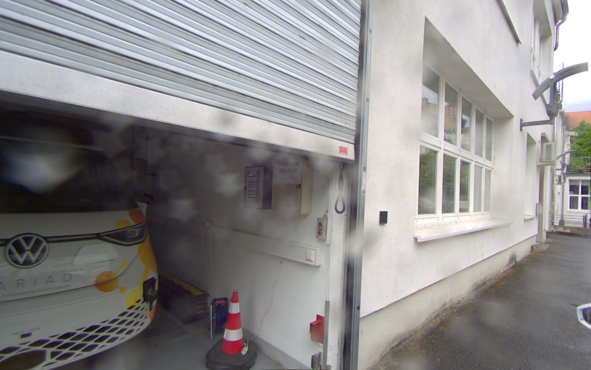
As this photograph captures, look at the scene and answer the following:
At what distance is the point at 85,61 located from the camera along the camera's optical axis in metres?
1.08

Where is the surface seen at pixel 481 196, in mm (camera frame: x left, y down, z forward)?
(-4105, 209, 6756)

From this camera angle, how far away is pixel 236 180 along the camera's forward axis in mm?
3113

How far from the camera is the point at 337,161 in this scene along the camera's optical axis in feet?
7.33

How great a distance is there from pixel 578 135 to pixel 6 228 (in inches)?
2497

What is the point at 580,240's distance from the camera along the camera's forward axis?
11649 mm

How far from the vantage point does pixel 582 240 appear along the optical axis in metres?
12.3

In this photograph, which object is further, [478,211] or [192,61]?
[478,211]

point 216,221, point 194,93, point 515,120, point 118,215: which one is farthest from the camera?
point 515,120

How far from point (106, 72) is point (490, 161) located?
7.38 m

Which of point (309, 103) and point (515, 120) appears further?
point (515, 120)

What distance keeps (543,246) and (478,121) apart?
246 inches

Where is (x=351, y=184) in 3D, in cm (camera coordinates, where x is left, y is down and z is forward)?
(-40, -2, 224)

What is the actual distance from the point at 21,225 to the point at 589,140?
61143mm

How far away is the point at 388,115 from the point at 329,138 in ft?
2.67

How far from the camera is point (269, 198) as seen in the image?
2.58 m

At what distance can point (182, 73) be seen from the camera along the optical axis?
1111 millimetres

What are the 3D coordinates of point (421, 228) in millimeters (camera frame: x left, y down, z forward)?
(-1511, 479, 3687)

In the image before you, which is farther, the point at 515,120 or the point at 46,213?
the point at 515,120

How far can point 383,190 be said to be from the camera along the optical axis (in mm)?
2577

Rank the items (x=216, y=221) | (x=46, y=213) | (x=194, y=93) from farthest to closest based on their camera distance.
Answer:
1. (x=216, y=221)
2. (x=46, y=213)
3. (x=194, y=93)

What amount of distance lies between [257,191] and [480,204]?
208 inches

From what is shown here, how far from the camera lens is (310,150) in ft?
5.77
